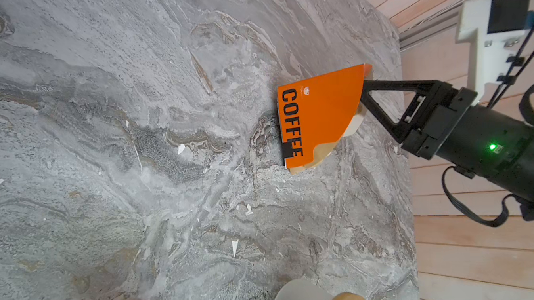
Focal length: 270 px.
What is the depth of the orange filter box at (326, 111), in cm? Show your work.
Real size ≈ 9.0 cm
Endpoints: (317, 76), (336, 145)
Apparent size = √((336 − 317)² + (145 − 76)²) = 72 px
Distance from the camera = focal length × real size ÷ apparent size = 270 × 9.0 ÷ 72 = 33.8 cm
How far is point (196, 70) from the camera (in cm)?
32.8
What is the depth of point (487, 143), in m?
0.249
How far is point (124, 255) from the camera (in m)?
0.261
